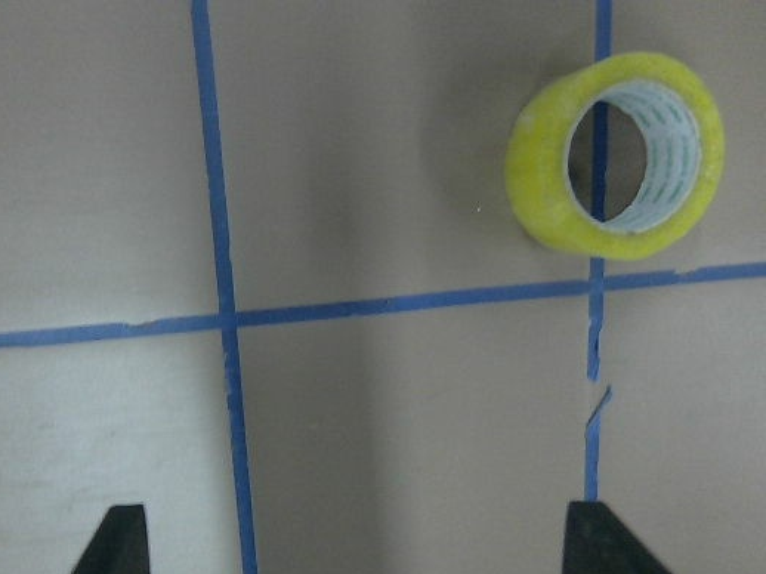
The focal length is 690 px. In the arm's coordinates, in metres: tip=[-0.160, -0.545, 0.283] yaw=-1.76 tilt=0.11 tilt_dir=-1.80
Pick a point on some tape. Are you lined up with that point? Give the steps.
Tape: at (652, 88)
Where the gripper would land: (283, 321)
Offset right in the image: about 0.208 m
Offset up in the image: about 0.131 m
Image right, in the arm's axes = (cos(yaw), sin(yaw)) = (cos(-1.76), sin(-1.76)) = (-0.188, -0.982)
Image up, in the arm's axes = (-sin(yaw), cos(yaw)) = (0.982, -0.188)
Move = offset right * image right + offset up * image up = 0.208 * (-0.188, -0.982) + 0.131 * (0.982, -0.188) = (0.090, -0.229) m
Goal = tip + move = (-0.160, -0.545) + (0.090, -0.229) = (-0.070, -0.774) m
Length of the move = sqrt(0.090^2 + (-0.229)^2) = 0.246 m
Lined up (within 0.02 m)? 0.246 >= 0.02, so no
